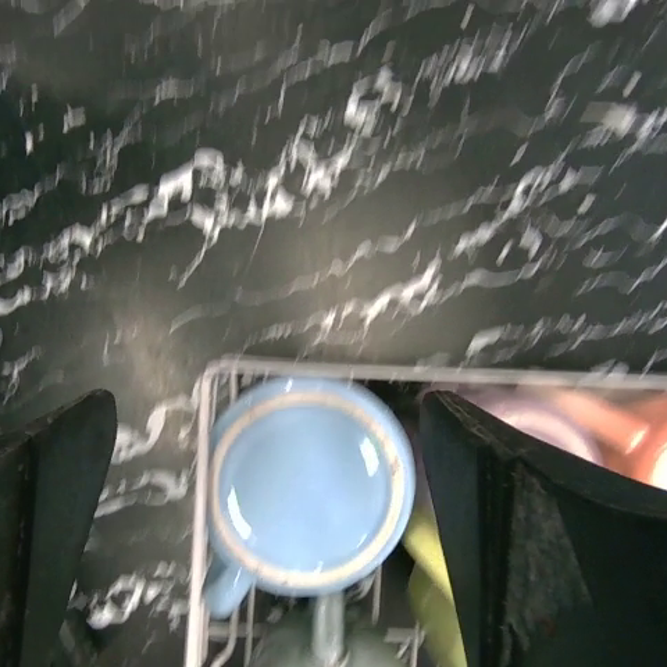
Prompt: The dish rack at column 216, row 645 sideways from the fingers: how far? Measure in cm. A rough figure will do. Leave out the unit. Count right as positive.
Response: -5

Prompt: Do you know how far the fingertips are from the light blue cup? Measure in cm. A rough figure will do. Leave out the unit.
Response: 12

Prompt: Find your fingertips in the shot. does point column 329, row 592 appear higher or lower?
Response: lower

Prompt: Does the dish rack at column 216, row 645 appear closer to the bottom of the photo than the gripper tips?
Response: yes

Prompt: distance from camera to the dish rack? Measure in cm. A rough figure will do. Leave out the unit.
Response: 38

